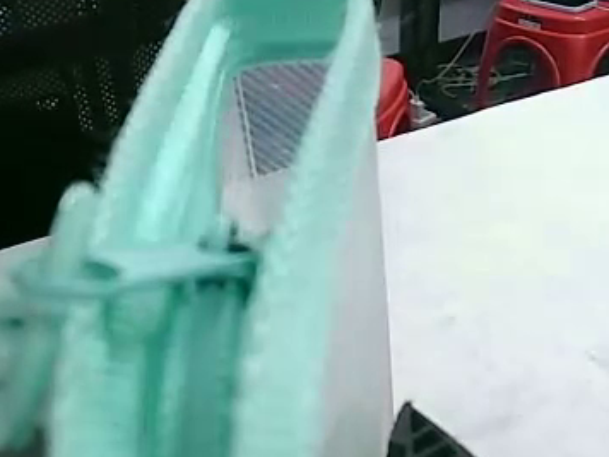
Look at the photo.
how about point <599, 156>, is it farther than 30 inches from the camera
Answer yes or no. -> no
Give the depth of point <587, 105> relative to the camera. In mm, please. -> around 569 millimeters
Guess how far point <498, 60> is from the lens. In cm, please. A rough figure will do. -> around 167 centimeters
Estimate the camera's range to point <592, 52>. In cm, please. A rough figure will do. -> around 151 centimeters
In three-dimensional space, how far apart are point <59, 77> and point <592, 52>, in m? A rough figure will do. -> around 1.25 meters
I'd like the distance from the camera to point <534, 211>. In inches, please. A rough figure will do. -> around 18 inches
